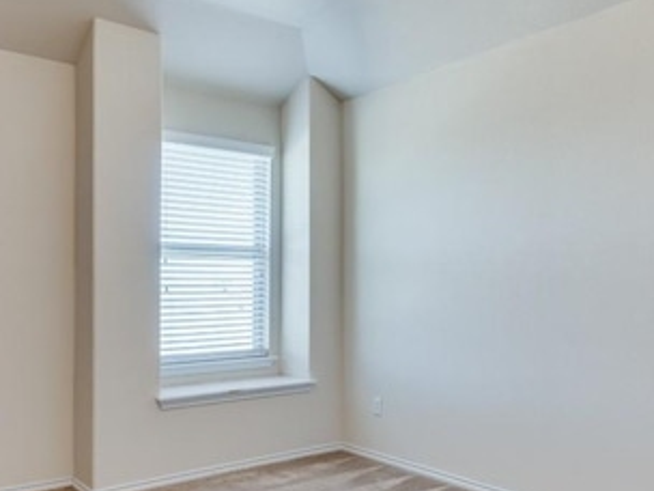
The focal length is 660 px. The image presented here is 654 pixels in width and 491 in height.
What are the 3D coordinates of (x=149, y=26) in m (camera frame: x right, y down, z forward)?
(-1.03, -1.26, 3.80)

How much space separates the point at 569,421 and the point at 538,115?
5.18 feet

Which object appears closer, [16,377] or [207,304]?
[16,377]

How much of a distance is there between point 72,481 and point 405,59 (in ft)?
10.5

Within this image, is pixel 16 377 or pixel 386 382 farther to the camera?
pixel 386 382

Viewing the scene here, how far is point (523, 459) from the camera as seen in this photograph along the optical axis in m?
3.57

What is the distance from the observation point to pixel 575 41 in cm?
344

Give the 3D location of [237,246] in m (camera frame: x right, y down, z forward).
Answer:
(-0.64, 0.01, 4.62)

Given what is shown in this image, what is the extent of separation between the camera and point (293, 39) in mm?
4325

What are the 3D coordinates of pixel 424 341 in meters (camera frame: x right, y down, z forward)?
(0.59, 0.59, 4.11)

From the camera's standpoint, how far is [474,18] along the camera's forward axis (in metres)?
3.67

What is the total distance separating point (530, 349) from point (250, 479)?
1.78 metres

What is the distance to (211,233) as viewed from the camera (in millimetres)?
4489

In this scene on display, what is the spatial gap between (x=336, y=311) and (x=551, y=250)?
165 centimetres

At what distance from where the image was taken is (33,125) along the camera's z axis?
3.66 metres

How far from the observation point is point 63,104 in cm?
379

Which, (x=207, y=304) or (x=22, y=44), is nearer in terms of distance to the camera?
(x=22, y=44)

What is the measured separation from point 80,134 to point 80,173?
0.76 ft

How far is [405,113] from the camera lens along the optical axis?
429cm

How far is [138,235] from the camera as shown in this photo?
3.71m

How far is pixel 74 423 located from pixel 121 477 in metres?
0.45
